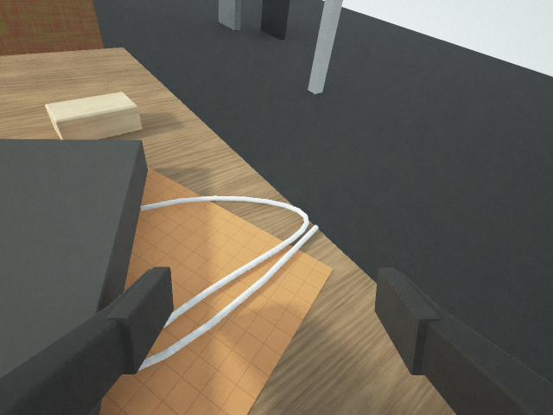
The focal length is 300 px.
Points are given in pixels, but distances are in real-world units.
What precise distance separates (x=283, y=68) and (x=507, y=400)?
255.9 cm

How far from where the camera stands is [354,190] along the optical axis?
1.321 metres

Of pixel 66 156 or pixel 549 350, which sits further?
pixel 549 350

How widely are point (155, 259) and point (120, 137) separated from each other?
146 mm

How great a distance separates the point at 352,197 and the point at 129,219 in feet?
3.873

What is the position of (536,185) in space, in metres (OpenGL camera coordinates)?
(1.325, 0.112, -1.538)

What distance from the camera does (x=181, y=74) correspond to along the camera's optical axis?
2.030m

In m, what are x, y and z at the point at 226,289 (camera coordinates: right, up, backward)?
(-0.028, -0.046, -0.170)

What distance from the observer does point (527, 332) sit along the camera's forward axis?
90.9 cm

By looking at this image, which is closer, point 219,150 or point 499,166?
point 219,150

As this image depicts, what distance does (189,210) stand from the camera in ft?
0.694

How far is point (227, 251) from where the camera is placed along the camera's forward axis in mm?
190

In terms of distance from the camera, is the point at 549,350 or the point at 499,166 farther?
the point at 499,166

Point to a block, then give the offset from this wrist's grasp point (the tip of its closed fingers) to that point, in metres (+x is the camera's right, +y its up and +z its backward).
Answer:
(95,117), offset (-0.148, 0.112, -0.109)

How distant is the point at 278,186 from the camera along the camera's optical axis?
1279mm

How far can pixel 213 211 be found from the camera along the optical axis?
0.214 meters

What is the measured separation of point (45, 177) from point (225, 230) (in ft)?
0.362

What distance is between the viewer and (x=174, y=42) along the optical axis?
2505mm
